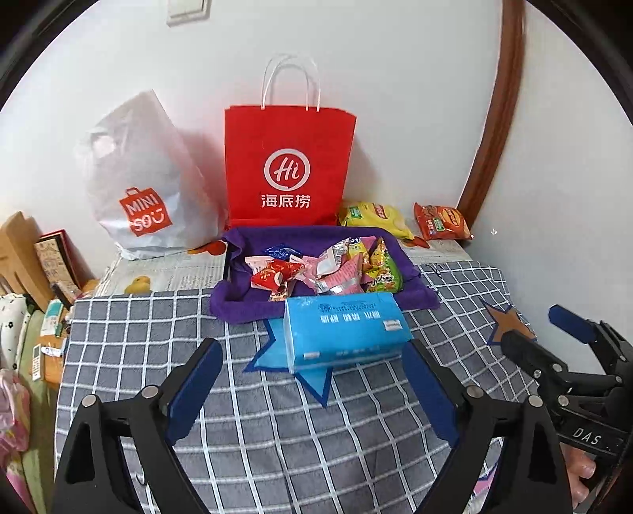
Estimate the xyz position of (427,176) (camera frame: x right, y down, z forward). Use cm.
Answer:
(32.5, -27.4, 58.6)

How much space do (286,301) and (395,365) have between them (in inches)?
6.91

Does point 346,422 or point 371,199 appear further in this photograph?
point 371,199

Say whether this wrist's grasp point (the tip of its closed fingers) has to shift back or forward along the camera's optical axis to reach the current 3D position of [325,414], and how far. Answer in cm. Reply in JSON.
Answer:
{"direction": "forward", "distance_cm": 12.2}

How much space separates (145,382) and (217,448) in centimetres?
13.1

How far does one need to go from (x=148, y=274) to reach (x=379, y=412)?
446mm

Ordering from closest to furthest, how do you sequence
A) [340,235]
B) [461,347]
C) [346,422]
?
[346,422] < [461,347] < [340,235]

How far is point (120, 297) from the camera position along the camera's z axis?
1.027ft

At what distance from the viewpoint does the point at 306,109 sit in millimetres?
341

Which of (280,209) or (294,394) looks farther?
(280,209)

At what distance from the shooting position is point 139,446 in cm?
4.1

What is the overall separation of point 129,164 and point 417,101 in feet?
1.995

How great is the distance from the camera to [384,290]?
1.197ft

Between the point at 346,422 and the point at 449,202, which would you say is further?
the point at 449,202

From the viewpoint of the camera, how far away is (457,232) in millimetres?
600

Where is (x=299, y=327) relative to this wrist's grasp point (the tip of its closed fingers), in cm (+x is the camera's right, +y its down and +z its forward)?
(-1.4, 2.7, 14.8)

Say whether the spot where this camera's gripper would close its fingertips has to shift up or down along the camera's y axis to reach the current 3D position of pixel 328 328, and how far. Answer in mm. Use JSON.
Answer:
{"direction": "down", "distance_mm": 29}

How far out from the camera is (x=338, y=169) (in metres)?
0.422

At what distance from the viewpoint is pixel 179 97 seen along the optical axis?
0.336 metres

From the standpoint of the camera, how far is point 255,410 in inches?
9.72

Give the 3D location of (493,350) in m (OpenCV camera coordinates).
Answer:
(0.322, 0.135, 0.328)

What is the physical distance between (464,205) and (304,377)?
0.705m

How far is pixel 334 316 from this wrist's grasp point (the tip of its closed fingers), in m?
0.166

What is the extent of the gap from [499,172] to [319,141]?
22.01 inches

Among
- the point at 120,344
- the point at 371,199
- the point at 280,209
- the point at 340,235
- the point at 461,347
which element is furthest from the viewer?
the point at 371,199

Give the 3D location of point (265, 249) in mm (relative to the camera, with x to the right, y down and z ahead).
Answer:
(-91, -49, 470)

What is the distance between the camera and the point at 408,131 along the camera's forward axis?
487mm
